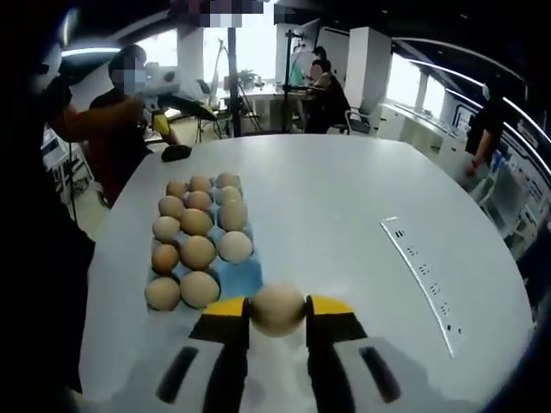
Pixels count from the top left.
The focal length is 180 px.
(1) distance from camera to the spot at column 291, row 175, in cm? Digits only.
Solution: 40.0
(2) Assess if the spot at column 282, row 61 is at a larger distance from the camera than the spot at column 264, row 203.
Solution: yes
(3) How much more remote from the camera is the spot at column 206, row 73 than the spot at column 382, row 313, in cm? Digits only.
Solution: 258.4
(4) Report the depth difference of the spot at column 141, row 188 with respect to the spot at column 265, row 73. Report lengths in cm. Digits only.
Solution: -270.8
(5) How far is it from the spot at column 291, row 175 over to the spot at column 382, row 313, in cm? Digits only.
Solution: 32.4
